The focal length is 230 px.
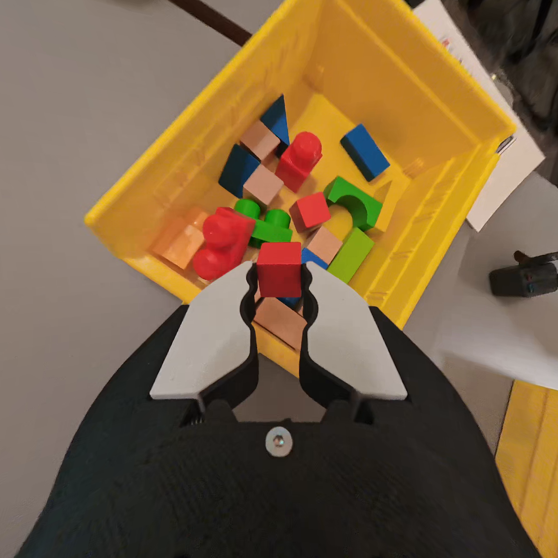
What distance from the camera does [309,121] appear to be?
27.5 centimetres

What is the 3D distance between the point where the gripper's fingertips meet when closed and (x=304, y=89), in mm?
251

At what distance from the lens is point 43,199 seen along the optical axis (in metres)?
0.217

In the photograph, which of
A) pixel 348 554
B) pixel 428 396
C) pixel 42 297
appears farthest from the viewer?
pixel 42 297

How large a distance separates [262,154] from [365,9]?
143mm

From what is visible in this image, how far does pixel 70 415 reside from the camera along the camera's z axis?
0.708 feet

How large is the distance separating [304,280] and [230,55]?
294 mm

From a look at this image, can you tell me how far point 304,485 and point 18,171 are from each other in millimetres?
326

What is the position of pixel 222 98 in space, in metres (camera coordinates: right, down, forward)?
(-0.040, -0.128, 0.166)

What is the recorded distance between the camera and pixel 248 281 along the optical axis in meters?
0.110

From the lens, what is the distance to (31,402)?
0.210m

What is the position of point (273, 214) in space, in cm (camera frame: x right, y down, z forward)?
(-0.6, -6.4, 23.2)

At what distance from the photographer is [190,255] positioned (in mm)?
210

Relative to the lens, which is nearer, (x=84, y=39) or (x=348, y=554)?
(x=348, y=554)

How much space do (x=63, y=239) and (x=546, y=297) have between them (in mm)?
747

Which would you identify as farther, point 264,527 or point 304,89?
point 304,89

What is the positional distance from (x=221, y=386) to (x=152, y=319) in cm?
20.1

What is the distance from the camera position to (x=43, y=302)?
214mm

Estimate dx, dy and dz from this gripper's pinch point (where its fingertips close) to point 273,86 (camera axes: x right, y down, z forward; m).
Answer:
(-0.006, -0.173, 0.075)

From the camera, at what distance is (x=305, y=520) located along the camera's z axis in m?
0.040

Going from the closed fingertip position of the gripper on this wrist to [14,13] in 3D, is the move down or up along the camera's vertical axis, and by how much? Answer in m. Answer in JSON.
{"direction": "up", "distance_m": 0.238}

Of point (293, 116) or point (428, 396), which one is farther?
point (293, 116)

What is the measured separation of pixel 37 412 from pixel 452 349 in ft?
1.772

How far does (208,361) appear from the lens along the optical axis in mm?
71

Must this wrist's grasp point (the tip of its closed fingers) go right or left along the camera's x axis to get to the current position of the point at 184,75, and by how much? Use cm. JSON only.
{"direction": "left", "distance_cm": 10.1}

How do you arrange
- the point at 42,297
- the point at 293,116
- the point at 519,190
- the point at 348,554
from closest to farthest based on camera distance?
the point at 348,554, the point at 42,297, the point at 293,116, the point at 519,190

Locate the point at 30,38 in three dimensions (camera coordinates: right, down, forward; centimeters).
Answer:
(-23.2, -22.5, 21.9)
